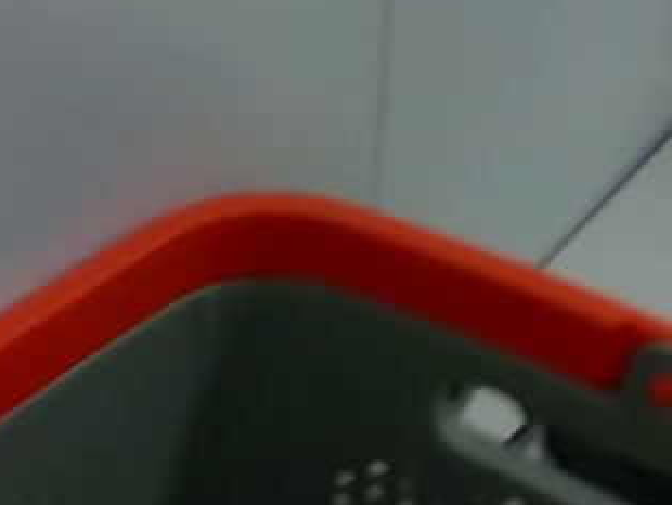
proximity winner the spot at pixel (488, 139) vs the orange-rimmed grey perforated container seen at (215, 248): The orange-rimmed grey perforated container seen at (215, 248).
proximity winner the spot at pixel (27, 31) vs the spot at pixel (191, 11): The spot at pixel (27, 31).
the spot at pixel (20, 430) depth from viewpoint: 0.32 metres.
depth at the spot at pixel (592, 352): 0.33 metres.
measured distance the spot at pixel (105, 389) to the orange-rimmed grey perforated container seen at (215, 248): 0.05 metres.
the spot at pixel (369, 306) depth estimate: 0.36 metres.
